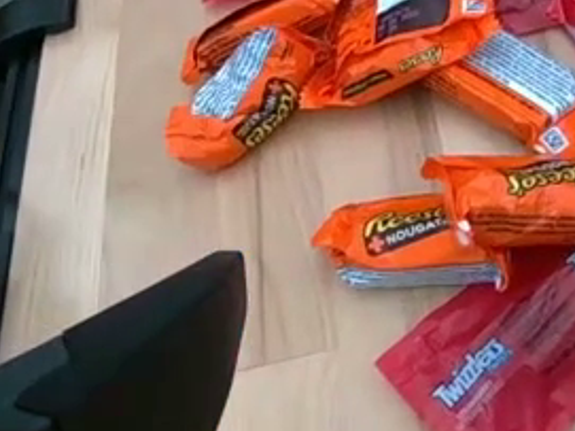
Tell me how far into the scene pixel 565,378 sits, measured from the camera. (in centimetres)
19.1
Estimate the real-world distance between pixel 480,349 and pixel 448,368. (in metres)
0.011
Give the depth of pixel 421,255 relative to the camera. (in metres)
0.211
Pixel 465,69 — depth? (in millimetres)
230
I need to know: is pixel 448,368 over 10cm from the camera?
yes
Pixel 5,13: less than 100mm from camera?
no
